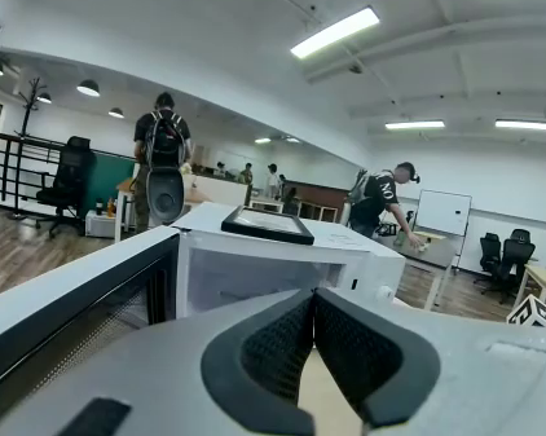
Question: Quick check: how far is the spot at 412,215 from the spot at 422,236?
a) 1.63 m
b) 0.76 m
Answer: b)

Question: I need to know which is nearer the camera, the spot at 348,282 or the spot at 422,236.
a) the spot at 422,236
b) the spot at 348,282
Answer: b)

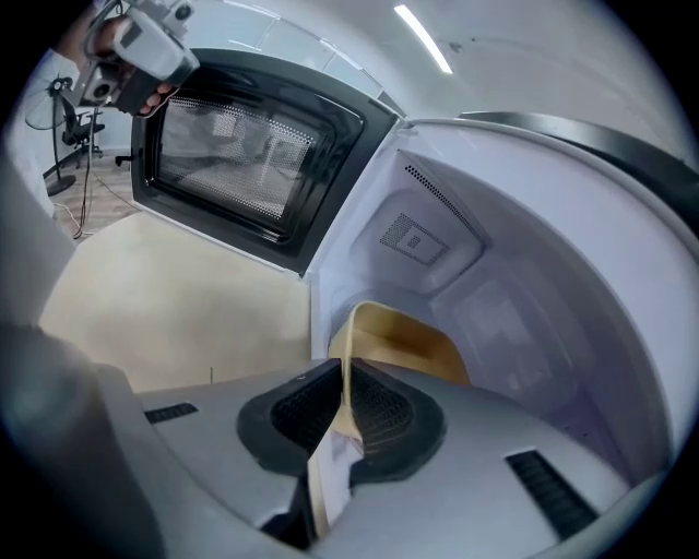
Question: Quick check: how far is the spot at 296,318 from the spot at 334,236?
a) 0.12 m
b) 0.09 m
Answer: a)

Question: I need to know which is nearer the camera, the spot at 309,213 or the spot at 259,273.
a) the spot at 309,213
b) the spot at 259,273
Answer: a)

